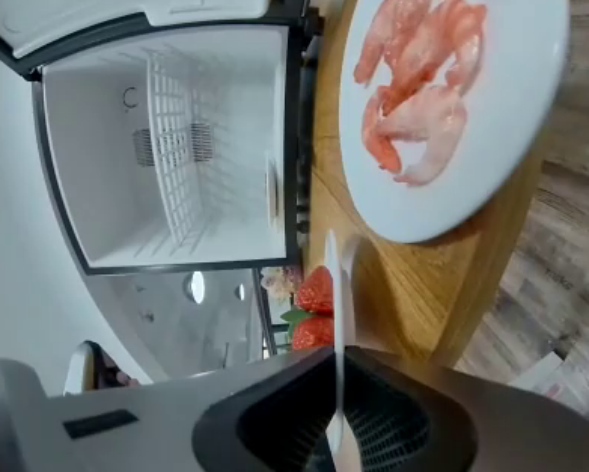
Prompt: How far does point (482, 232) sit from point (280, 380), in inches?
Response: About 3.4 in

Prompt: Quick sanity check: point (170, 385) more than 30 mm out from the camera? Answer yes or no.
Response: Yes

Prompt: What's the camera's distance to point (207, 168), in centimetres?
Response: About 55.8 cm

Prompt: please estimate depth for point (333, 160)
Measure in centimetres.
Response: About 23.8 cm

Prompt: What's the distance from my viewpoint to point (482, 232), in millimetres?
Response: About 57 mm

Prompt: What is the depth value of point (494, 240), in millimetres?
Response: About 56 mm

